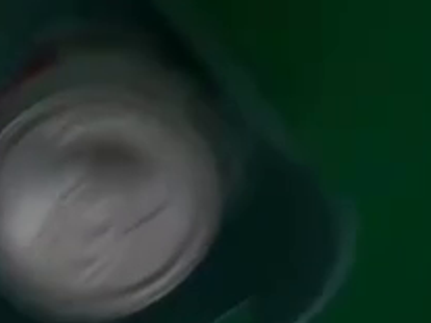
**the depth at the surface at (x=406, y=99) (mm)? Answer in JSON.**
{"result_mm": 290}

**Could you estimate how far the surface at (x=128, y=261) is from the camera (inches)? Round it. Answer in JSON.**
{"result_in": 6}

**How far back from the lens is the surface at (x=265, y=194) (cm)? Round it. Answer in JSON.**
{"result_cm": 29}

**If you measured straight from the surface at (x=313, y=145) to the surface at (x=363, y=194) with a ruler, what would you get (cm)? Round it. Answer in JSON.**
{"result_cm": 3}

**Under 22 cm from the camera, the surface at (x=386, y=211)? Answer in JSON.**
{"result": false}

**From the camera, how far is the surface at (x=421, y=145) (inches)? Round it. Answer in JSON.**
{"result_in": 12}

